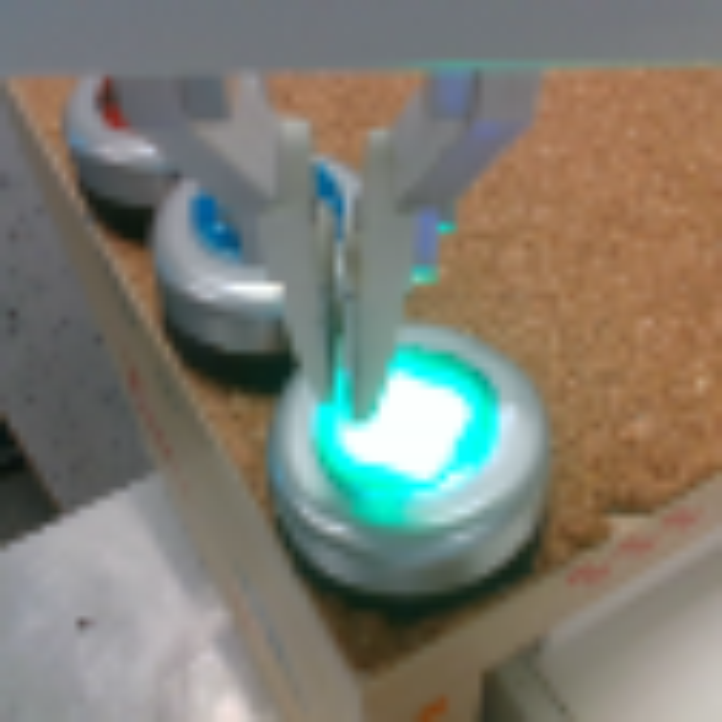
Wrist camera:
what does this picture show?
A robot gripper with its fingers down at a glowing green round light, with two more silver round units behind it on a cork-like board.

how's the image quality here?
Blurry and low-res, with the bright light overexposed.

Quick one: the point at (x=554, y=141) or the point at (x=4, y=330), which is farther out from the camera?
The point at (x=4, y=330)

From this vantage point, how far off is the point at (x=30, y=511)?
About 192.3 cm

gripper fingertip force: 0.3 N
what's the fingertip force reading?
0.3 N

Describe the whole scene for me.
A gripper is reaching down with its fingertips at a round silver push-light that is glowing green. Two similar round silver units, one with a blue center and one with a red center, sit behind it in a row. They're on a brown, cork-like speckled surface with a pale raised edge around it.

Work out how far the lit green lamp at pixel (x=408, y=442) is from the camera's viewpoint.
About 20.0 cm

